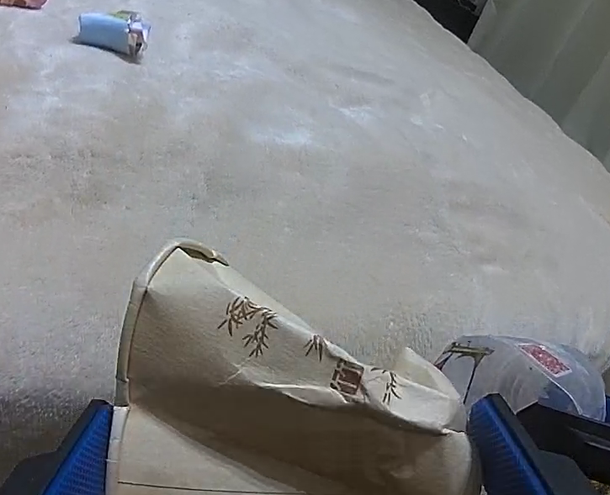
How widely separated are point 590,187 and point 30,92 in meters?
0.69

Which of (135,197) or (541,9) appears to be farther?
(541,9)

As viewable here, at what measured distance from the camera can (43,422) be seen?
0.18 meters

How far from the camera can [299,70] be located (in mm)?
452

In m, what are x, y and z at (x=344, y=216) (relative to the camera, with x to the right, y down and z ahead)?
(0.024, -0.019, 0.316)

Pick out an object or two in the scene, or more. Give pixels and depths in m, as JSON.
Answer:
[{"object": "crushed paper cup", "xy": [289, 426], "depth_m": 0.101}]

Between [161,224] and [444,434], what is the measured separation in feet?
0.60

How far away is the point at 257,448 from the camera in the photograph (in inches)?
4.10

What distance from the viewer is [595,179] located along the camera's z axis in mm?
702

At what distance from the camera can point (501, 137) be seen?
605mm

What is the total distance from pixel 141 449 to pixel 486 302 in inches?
11.60

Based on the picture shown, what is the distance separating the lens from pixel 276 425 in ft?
0.33

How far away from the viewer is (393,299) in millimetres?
298

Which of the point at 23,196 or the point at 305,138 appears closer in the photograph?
the point at 23,196

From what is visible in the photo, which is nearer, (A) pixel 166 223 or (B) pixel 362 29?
(A) pixel 166 223

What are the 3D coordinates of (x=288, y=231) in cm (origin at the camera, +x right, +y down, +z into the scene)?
(-0.9, -0.9, 28.7)

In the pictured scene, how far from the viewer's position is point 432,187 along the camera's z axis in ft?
1.28
